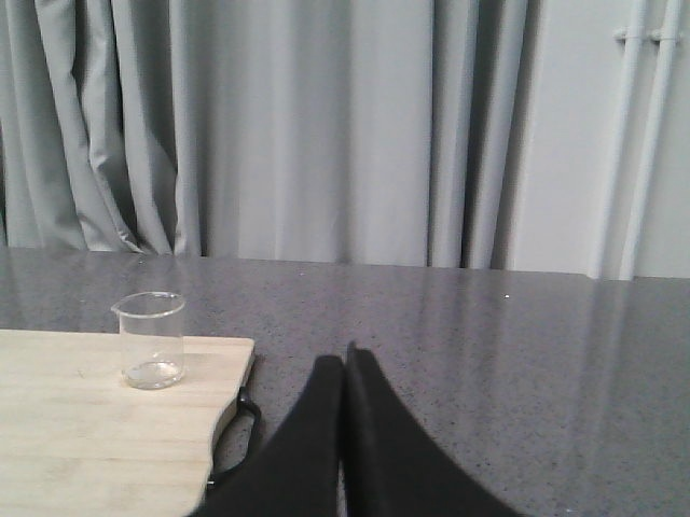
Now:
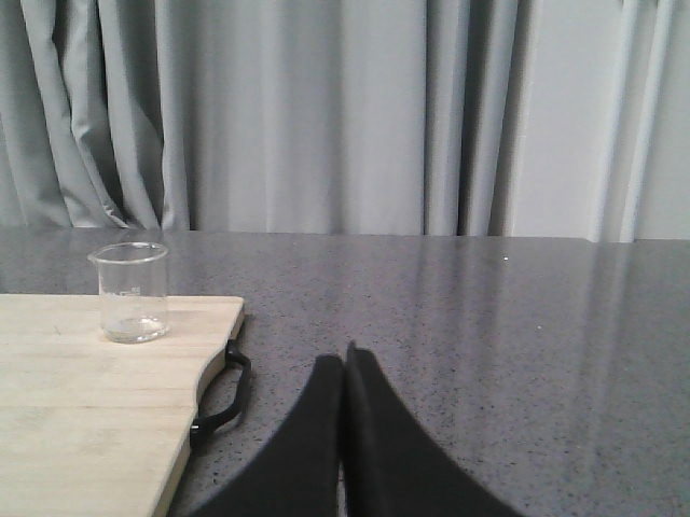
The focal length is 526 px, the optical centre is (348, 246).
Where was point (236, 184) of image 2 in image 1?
[247, 212]
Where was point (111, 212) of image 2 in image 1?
[125, 238]
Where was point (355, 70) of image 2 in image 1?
[365, 107]
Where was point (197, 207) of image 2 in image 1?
[208, 233]
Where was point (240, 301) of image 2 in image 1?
[251, 343]
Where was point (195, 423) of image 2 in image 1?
[211, 479]
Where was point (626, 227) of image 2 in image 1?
[626, 264]
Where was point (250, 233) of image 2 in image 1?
[259, 260]
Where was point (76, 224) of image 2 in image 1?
[91, 247]
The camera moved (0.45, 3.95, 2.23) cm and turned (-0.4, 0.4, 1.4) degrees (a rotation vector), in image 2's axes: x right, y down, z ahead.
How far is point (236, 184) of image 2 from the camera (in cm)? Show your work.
Match in image 1: (247, 212)
Lens distortion: small
With the camera's turn undone = (247, 212) rotated by (0.4, -0.4, -1.4) degrees = (242, 211)
Parallax in y = 211 - 184 = 27 px
Pixels from centre = 211 - 246 = -35 px
Depth = (focal length · move down - pixels from centre · move ahead) / parallax = (526 · 3.95 - (-35) · 2.23) / 27 = (2077.7 - (-78.05)) / 27 = 2155.75 / 27 = 79.8 cm
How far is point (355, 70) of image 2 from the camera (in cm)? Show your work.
Match in image 1: (365, 107)
Lens distortion: small
With the camera's turn undone = (365, 107) rotated by (0.4, -0.4, -1.4) degrees = (358, 103)
Parallax in y = 103 - 70 = 33 px
Pixels from centre = 103 - 246 = -143 px
Depth = (focal length · move down - pixels from centre · move ahead) / parallax = (526 · 3.95 - (-143) · 2.23) / 33 = (2077.7 - (-318.89)) / 33 = 2396.59 / 33 = 72.6 cm
